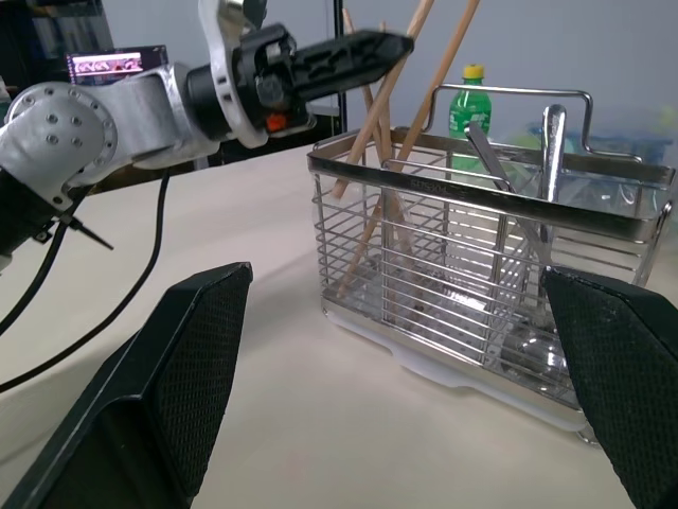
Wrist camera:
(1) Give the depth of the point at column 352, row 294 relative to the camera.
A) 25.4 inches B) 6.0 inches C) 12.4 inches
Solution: C) 12.4 inches
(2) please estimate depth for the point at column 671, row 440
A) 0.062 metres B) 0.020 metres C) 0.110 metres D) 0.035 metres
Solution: A) 0.062 metres
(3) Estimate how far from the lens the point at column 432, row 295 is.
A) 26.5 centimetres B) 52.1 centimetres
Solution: A) 26.5 centimetres
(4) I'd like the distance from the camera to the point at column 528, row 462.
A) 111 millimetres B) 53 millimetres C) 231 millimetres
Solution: C) 231 millimetres
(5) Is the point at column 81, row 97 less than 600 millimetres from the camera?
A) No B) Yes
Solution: B) Yes
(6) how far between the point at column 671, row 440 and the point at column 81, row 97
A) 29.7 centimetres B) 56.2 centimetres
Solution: A) 29.7 centimetres
